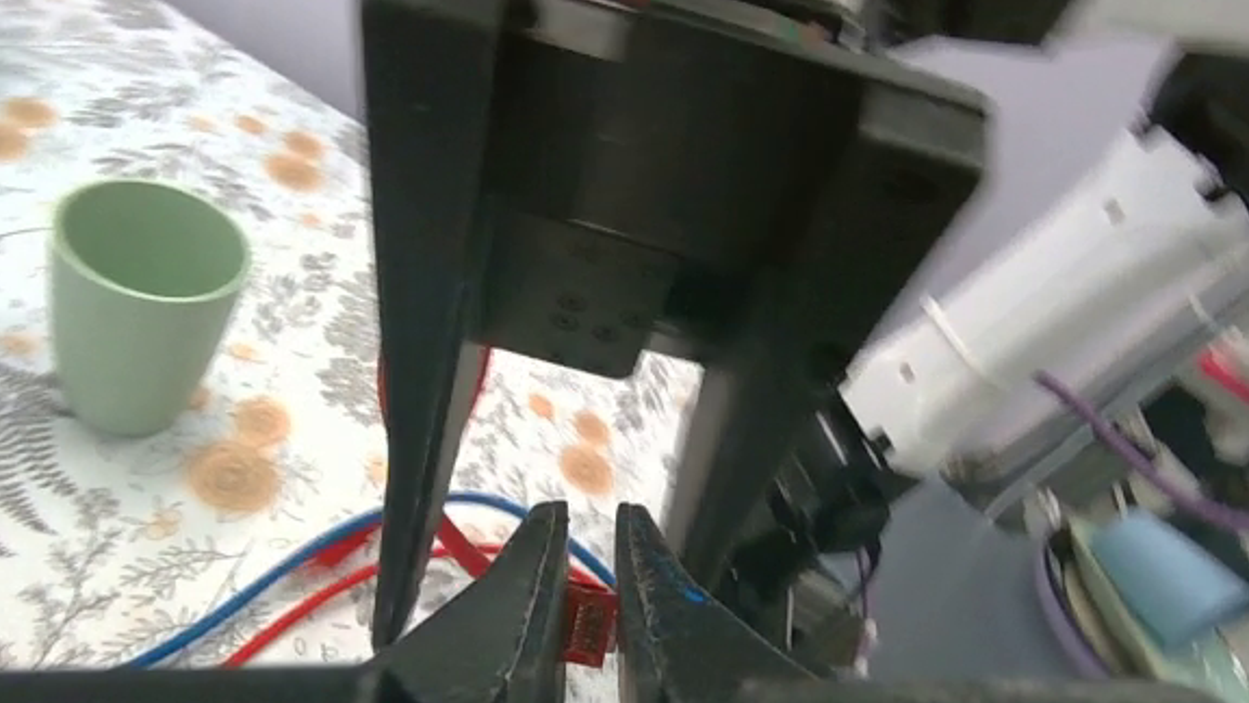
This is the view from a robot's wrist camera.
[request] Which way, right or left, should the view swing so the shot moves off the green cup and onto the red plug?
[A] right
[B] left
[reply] [A] right
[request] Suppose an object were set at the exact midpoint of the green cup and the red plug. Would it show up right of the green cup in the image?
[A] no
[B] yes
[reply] [B] yes
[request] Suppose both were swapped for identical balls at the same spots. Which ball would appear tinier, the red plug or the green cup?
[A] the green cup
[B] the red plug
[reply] [A] the green cup
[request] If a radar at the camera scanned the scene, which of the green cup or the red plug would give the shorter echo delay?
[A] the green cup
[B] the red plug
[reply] [B] the red plug
